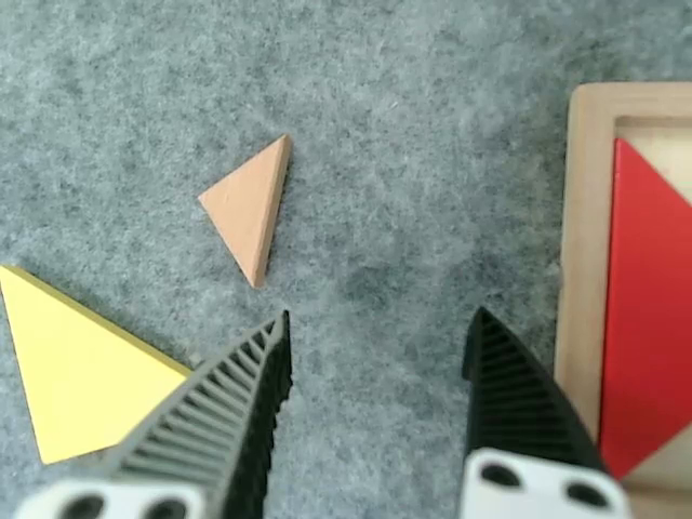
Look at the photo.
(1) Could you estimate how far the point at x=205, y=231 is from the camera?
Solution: ~171 mm
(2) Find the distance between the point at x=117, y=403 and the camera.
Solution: ~168 mm
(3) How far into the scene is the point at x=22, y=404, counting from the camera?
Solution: ~182 mm
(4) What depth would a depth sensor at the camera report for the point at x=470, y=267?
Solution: ~151 mm
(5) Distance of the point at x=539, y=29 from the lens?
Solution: ~146 mm
